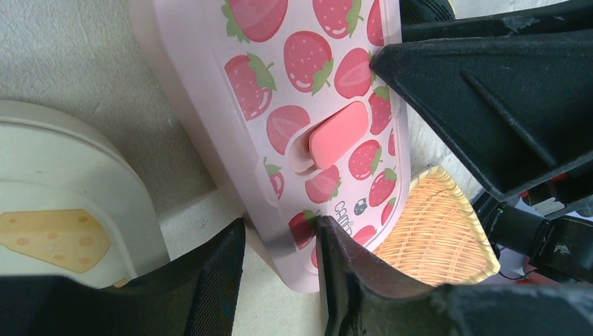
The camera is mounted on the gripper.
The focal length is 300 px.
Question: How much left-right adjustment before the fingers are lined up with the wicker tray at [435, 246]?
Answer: right 158mm

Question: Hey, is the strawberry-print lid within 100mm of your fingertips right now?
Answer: yep

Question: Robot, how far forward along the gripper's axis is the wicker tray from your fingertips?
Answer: 78mm

